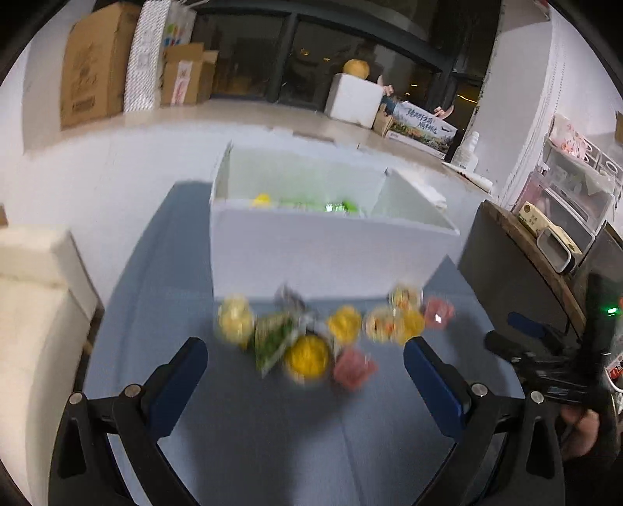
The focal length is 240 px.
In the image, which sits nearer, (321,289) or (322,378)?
(322,378)

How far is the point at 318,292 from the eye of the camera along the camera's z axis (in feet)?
0.922

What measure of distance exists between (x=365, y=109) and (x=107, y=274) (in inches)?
39.91

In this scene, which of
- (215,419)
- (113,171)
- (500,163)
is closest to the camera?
(215,419)

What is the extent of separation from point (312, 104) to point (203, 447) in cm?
106.7

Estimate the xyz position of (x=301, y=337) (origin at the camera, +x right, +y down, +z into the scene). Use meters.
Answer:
(-0.005, 0.062, 0.213)

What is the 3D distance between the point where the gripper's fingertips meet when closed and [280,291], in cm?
14.1

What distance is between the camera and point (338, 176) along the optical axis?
0.389 m

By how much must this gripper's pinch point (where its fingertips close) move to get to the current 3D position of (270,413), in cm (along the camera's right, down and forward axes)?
(-3.1, 8.9, 4.7)

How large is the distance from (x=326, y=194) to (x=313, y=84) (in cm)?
70.2

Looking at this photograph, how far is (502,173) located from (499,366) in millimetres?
653

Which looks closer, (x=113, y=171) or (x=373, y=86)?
(x=113, y=171)

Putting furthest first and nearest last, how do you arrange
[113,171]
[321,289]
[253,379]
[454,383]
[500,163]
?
[500,163]
[113,171]
[321,289]
[253,379]
[454,383]

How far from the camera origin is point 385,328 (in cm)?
25.0

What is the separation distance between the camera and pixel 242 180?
36.2 centimetres

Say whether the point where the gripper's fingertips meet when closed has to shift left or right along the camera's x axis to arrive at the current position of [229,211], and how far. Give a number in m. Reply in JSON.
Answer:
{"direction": "left", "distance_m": 0.063}

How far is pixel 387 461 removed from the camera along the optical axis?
0.159 m

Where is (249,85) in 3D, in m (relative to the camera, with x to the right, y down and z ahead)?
(-0.228, -0.726, 0.717)

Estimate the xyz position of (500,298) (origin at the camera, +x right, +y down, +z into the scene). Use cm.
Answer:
(87.2, 13.1, 81.3)

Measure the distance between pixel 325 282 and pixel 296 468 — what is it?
19.5 cm

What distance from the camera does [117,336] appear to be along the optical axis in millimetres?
180

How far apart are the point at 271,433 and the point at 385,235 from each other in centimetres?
21.4

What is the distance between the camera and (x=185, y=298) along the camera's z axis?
0.786 feet

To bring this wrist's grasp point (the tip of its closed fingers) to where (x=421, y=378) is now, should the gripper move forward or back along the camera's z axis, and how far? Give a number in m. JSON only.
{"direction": "back", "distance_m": 0.045}

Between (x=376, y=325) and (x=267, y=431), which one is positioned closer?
(x=267, y=431)

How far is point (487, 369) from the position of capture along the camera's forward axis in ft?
0.832

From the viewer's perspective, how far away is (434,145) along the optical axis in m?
0.739
